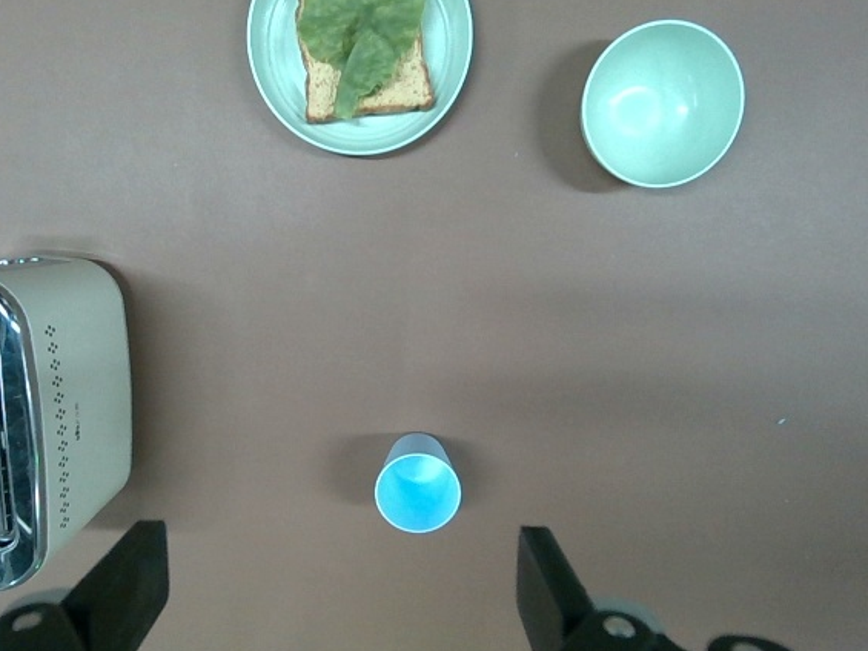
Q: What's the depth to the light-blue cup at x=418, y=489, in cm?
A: 59.2 centimeters
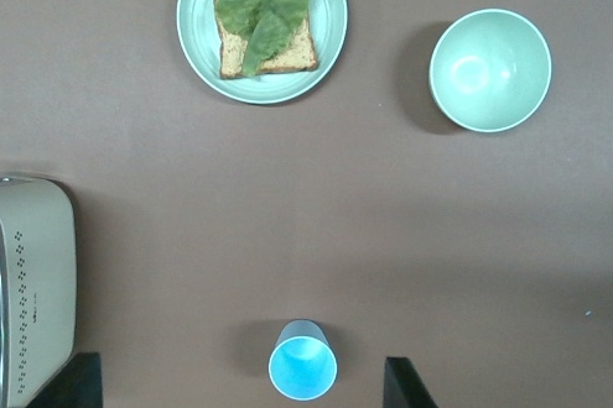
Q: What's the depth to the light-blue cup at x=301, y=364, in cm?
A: 59.9 centimeters
